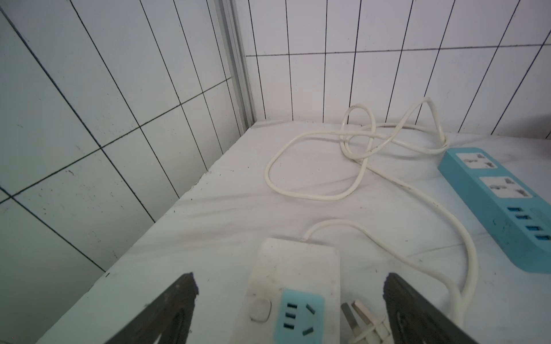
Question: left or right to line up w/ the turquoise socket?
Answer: Right

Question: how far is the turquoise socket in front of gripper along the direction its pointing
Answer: 9.8 centimetres

